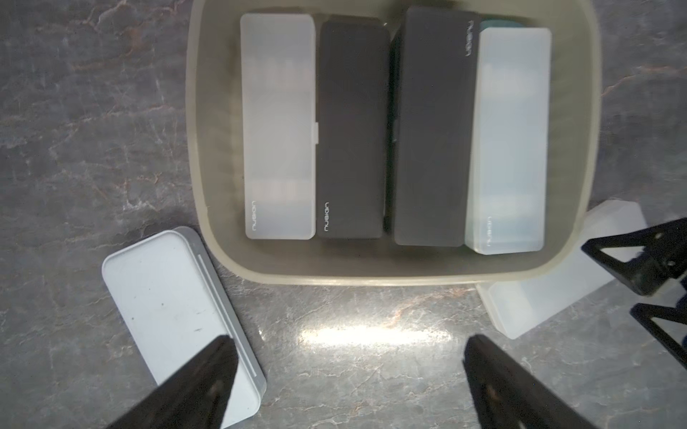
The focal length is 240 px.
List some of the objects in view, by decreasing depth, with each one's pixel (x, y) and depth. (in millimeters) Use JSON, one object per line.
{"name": "white rectangular case", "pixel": [515, 308], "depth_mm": 267}
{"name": "white rectangular case", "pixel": [166, 288], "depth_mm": 239}
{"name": "white rectangular case", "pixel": [505, 214], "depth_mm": 232}
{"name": "white rectangular case", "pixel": [278, 53], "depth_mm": 228}
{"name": "beige plastic bin", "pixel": [213, 99], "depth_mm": 218}

